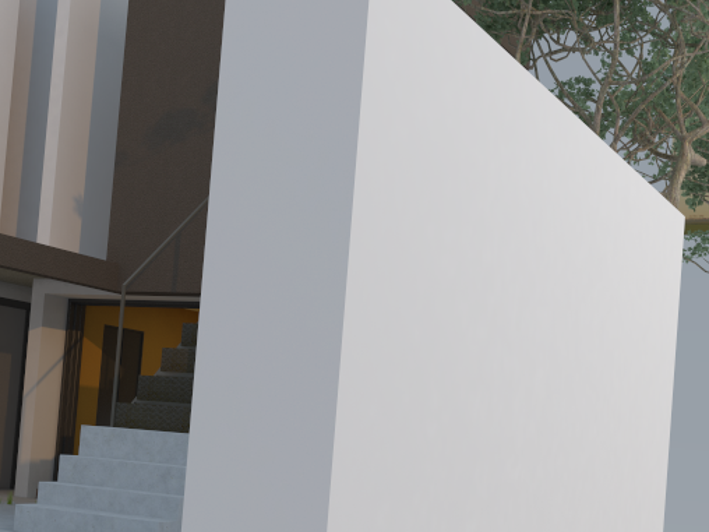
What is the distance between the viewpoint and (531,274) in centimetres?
487

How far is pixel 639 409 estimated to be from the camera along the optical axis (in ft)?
21.3

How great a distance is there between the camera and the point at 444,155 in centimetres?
408

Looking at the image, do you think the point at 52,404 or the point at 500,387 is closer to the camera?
the point at 500,387

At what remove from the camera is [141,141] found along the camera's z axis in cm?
1169

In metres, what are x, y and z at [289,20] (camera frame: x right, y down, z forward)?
(-0.19, -0.71, 3.69)

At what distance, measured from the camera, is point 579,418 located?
5.51m

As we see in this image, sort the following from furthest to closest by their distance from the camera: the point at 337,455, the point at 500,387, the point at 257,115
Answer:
the point at 500,387 > the point at 257,115 > the point at 337,455

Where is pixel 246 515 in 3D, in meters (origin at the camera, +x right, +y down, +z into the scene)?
(-0.31, 0.72, 3.50)

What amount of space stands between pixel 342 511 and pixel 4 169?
1130 cm

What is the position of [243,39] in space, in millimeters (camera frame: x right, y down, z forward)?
(-330, -668, 3757)

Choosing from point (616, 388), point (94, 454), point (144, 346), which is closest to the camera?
point (616, 388)

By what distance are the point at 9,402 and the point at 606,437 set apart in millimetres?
8742

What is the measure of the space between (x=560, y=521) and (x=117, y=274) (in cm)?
709

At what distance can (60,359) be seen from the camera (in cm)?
1256

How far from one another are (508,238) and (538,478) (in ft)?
3.45

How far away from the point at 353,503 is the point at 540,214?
185 centimetres

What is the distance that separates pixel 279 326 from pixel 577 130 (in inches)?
90.2

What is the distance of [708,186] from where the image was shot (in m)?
15.9

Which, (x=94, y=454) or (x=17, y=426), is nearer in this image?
(x=94, y=454)

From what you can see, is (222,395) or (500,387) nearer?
(222,395)

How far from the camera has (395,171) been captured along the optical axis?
3751 millimetres

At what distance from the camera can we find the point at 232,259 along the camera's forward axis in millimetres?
3656
